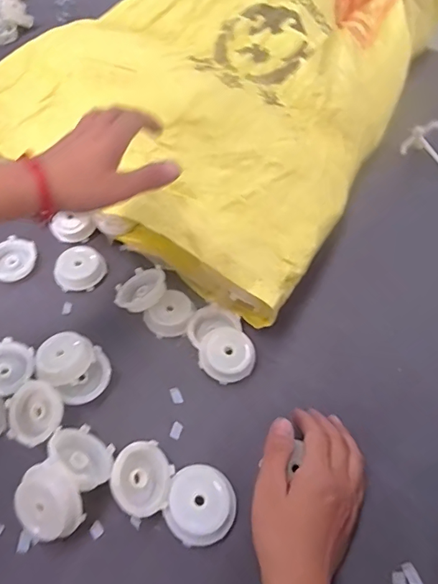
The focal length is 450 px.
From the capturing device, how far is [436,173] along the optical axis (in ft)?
2.081

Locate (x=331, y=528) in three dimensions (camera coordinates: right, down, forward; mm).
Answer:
(79, 169, 345)

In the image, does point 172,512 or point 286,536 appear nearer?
point 286,536

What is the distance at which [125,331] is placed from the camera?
0.467 meters

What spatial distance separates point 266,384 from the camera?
454 mm

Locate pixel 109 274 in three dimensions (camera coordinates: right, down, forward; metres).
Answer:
(-0.126, -0.021, 0.508)

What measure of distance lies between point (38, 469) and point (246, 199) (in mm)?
313

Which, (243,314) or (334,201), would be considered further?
(334,201)

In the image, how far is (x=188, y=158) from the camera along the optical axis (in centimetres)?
48.4

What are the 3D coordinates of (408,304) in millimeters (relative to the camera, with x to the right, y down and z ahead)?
(202, 12, 511)

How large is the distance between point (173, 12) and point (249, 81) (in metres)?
0.184

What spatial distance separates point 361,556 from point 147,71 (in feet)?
1.700

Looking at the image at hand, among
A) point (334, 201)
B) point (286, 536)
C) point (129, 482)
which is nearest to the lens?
point (286, 536)

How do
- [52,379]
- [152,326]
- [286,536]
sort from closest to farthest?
[286,536]
[52,379]
[152,326]

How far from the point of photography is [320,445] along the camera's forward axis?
37.2 centimetres

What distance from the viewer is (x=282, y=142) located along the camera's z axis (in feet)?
1.644

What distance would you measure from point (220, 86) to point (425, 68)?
1.666 ft

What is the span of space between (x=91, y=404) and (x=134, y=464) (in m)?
0.074

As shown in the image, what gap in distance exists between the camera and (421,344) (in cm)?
48.5

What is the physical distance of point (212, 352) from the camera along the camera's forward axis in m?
0.444

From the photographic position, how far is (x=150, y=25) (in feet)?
2.033

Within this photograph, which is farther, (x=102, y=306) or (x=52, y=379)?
(x=102, y=306)

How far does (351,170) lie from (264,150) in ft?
0.469
